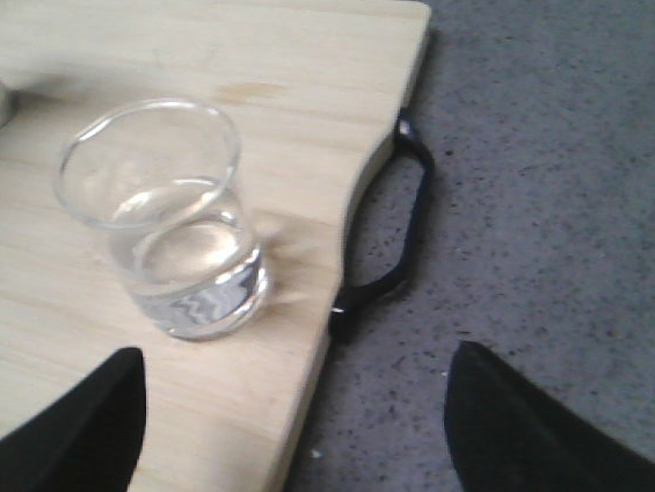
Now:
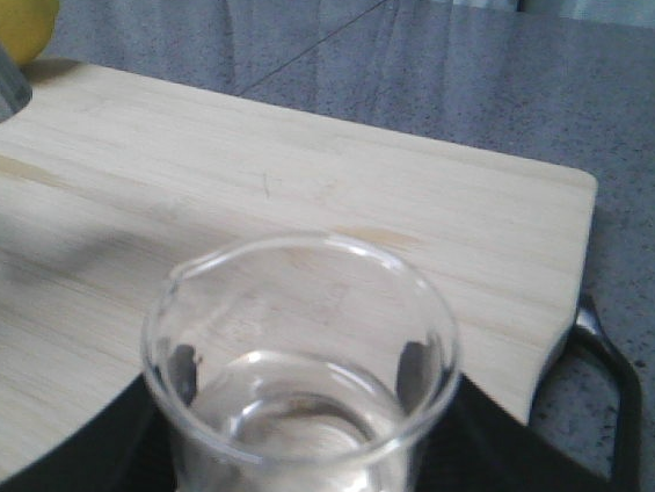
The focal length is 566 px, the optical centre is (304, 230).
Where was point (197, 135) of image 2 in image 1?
[93, 22]
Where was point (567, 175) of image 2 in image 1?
[407, 9]
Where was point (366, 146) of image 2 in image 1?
[243, 9]
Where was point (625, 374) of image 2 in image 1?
[425, 160]
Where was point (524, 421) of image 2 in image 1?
[347, 204]
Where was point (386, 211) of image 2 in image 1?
[258, 67]
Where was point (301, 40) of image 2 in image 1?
out of view
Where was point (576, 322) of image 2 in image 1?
[398, 130]
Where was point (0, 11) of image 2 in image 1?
out of view
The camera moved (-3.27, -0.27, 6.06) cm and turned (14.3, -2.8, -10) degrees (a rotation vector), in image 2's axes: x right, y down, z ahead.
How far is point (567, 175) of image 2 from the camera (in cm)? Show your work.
Match in image 1: (407, 9)
Lens distortion: small
Without the rotation = (407, 9) rotated by (-14.3, 2.8, 10) degrees = (452, 180)
Parallax in x = 452 - 567 = -115 px
Pixels from centre = 452 - 304 = 148 px
Depth = (focal length × move right - pixels from centre × move ahead) / parallax = (566 × (-3.27) - 148 × 6.06) / (-115) = (-1850.82 - 896.88) / (-115) = -2747.7 / (-115) = 23.9 cm
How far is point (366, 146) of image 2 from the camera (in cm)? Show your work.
Match in image 1: (243, 9)
Lens distortion: small
Without the rotation = (243, 9) rotated by (-14.3, 2.8, 10) degrees = (299, 156)
Parallax in x = 299 - 366 = -67 px
Pixels from centre = 299 - 304 = -5 px
Depth = (focal length × move right - pixels from centre × move ahead) / parallax = (566 × (-3.27) - (-5) × 6.06) / (-67) = (-1850.82 - (-30.3)) / (-67) = -1820.52 / (-67) = 27.2 cm
